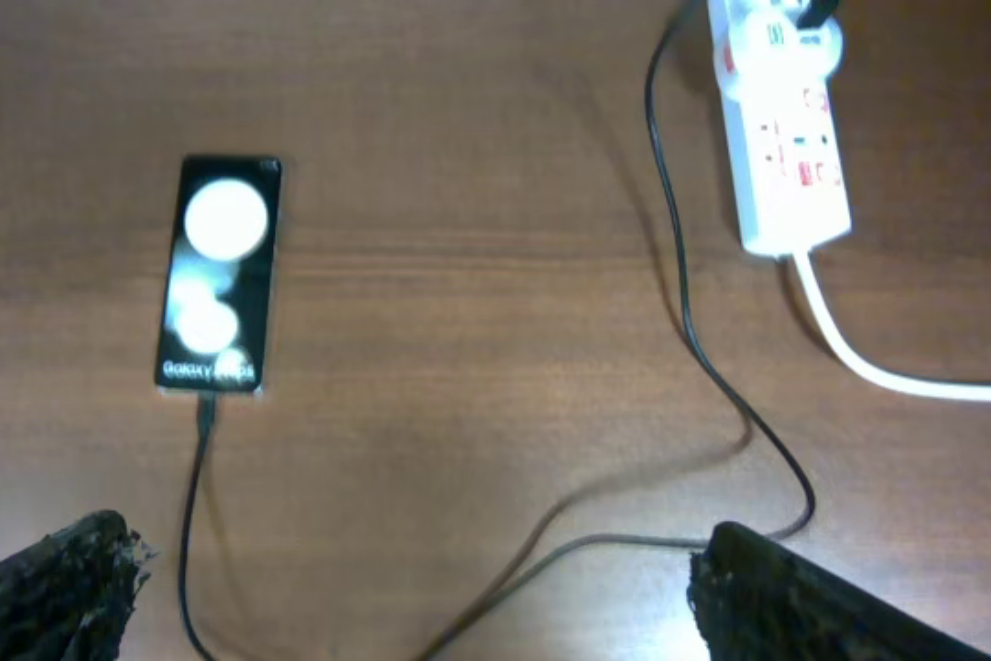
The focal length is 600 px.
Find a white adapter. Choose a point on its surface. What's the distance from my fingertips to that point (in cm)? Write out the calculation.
Where the fingertips would meet: at (421, 547), depth ≈ 9.5 cm
White adapter: at (777, 61), depth ≈ 38.2 cm
Forward = object depth − fingertip depth = 38.2 − 9.5 = 28.7 cm
Right of the fingertips ≈ 23.0 cm
Down from the fingertips ≈ -20.8 cm
Straight-line distance = √(forward² + right² + down²) = √(28.7² + 23.0² + (-20.8)²) = 42.3 cm
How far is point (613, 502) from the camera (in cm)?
38.2
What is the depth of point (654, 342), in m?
0.402
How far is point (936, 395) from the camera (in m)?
0.394
